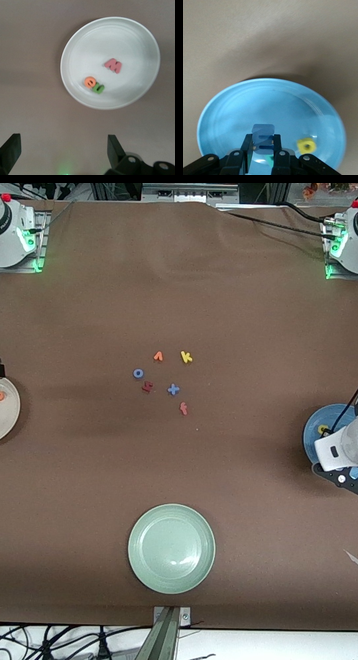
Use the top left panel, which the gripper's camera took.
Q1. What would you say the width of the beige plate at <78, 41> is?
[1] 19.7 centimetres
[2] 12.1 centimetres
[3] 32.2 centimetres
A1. 1

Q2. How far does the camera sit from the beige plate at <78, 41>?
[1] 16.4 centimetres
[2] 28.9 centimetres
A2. 2

